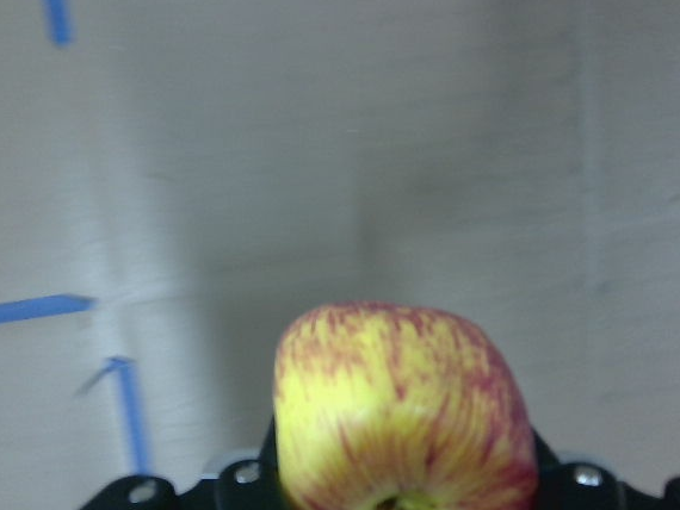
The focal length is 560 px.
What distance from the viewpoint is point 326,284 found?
0.27 metres

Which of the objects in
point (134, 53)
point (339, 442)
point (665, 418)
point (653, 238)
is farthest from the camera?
point (665, 418)

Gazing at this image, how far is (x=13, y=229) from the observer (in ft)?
0.87

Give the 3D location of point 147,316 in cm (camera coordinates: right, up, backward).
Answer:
(-9.5, -3.0, -27.6)

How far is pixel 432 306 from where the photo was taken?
0.28m

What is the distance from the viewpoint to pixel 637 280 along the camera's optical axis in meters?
0.28

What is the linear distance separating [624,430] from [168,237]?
0.26 metres

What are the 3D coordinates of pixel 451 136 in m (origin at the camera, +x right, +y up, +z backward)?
(0.053, 0.056, -0.261)

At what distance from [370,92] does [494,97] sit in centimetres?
5.8

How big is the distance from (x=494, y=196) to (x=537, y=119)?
0.133 ft

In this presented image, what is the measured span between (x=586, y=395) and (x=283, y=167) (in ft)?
0.64

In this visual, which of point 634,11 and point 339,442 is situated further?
point 634,11

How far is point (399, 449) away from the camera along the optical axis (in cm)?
10.4

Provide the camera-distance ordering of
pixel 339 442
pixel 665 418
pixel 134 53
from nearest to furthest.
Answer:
pixel 339 442, pixel 134 53, pixel 665 418

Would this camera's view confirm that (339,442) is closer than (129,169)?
Yes

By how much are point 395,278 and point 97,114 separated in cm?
15.9

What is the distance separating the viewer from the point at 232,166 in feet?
0.86

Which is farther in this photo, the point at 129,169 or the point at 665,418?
the point at 665,418

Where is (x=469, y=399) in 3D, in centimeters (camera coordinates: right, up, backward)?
(2.5, -2.8, -10.8)

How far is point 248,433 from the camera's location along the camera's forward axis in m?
0.29

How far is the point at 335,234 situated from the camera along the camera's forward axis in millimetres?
269

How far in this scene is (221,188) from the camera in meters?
0.26

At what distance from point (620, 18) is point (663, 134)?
5.8 centimetres
